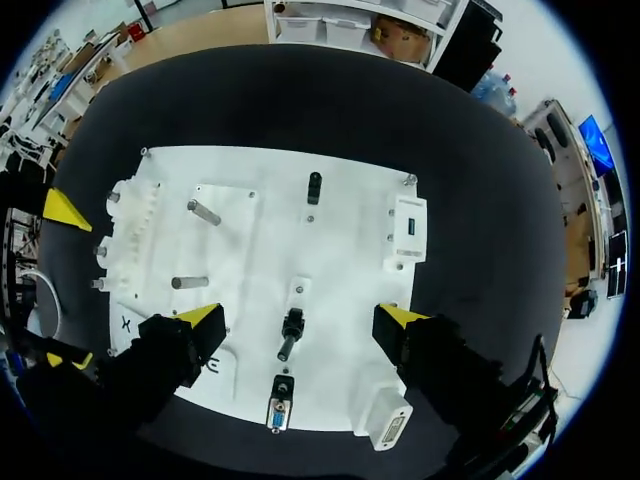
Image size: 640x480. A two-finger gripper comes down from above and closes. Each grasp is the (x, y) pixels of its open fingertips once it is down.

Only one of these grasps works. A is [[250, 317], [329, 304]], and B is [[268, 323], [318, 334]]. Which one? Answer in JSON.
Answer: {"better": "B", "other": "slips"}

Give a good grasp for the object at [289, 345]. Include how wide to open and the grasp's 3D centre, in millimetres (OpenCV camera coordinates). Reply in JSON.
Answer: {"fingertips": [[266, 324], [319, 330]], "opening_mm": 33, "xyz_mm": [-10, 58, 123]}

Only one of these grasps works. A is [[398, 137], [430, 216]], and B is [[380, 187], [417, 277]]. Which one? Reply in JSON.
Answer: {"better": "B", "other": "slips"}

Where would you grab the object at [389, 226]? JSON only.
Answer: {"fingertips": [[373, 228], [427, 237]]}

